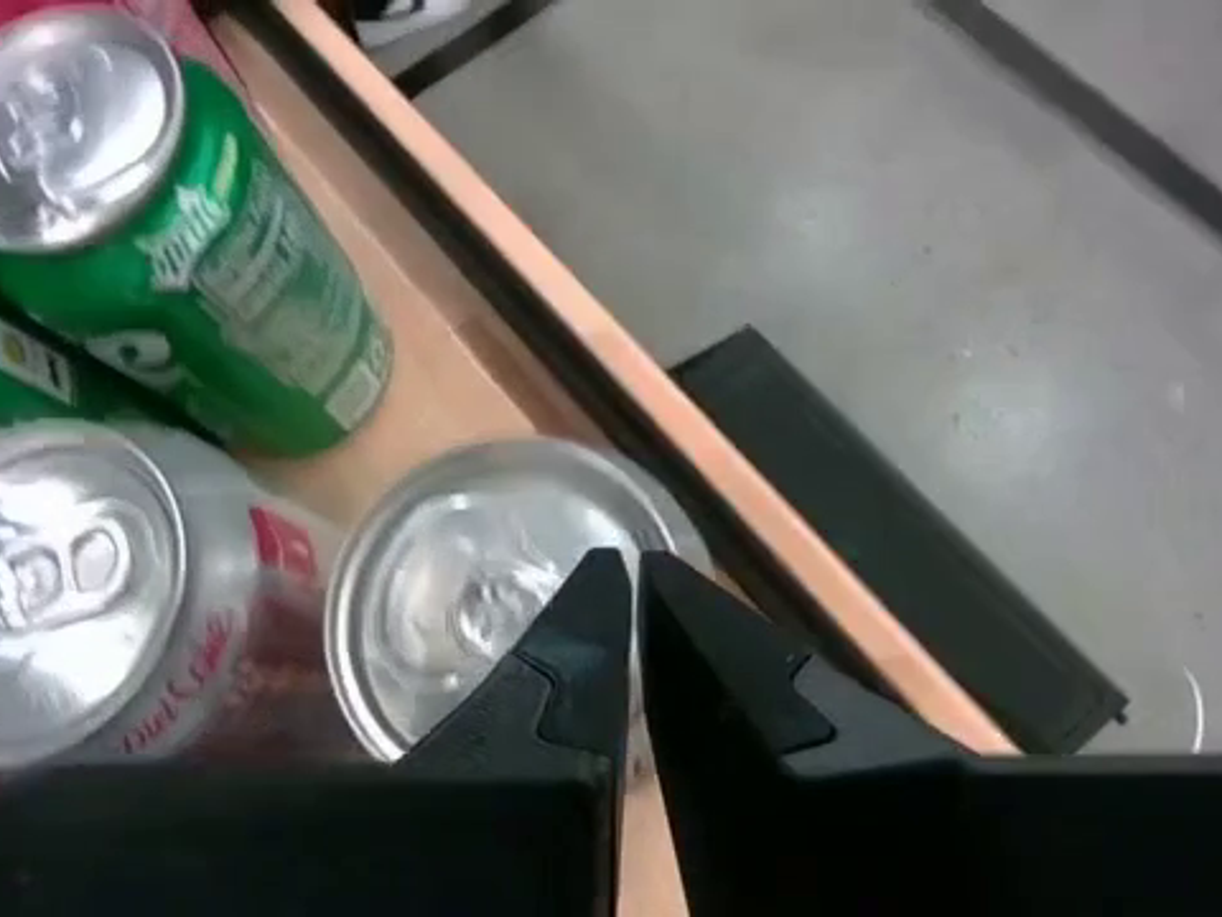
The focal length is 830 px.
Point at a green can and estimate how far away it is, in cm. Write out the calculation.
Position in the image: (141, 225)
Opposite edges: (45, 323), (275, 160)
Apparent size = √((275 − 45)² + (323 − 160)²) = 282 px
Real size ≈ 5.7 cm
Depth = focal length × real size ÷ apparent size = 830 × 5.7 ÷ 282 = 16.8 cm
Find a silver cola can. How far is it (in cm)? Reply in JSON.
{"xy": [95, 602], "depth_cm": 13.0}
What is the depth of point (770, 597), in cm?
37.4
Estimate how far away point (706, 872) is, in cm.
7.5
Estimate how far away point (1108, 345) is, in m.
1.270
